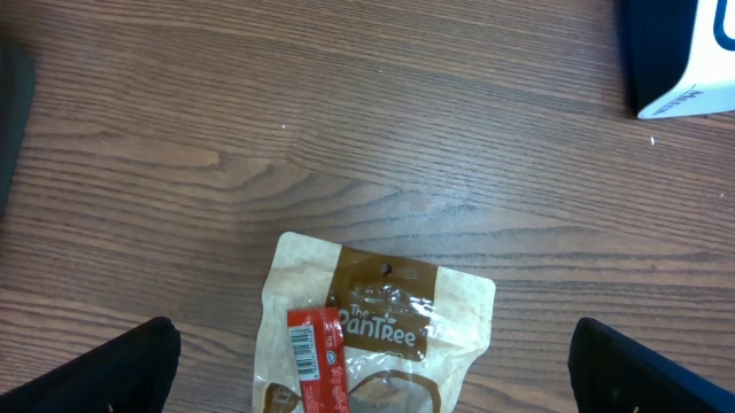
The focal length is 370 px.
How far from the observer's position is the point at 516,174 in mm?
272

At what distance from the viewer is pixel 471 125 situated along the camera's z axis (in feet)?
0.897

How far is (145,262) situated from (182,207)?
0.046m

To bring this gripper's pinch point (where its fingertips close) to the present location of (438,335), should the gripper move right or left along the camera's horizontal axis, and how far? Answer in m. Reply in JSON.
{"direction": "right", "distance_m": 0.047}

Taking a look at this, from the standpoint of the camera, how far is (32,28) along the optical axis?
26.8cm

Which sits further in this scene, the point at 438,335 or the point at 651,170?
the point at 651,170

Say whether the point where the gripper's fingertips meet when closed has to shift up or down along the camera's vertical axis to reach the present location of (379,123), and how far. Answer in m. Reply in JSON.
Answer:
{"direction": "up", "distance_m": 0.095}

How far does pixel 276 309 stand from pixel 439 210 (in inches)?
5.19

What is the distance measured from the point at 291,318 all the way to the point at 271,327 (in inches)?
0.98

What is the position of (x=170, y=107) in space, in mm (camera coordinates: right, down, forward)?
(-143, -73, 268)

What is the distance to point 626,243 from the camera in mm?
272

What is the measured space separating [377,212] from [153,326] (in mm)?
192

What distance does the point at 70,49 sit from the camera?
0.268 meters

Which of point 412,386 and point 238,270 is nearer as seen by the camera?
point 412,386

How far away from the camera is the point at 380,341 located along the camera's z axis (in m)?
0.237

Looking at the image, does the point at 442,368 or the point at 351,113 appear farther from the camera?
the point at 351,113

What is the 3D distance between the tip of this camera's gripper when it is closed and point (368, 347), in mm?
150

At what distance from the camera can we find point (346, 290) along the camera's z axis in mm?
248

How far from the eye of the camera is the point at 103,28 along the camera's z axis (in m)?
0.270

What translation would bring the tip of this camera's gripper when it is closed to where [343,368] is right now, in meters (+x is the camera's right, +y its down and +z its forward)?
(-0.014, 0.066, 0.135)

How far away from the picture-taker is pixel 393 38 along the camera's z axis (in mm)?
275

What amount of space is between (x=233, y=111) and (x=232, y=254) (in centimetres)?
10.2

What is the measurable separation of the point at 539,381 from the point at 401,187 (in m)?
0.170

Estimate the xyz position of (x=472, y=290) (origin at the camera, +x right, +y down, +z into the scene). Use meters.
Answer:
(0.073, 0.058, 0.260)

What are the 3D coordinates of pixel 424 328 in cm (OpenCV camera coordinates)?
(3.7, 7.9, 24.4)
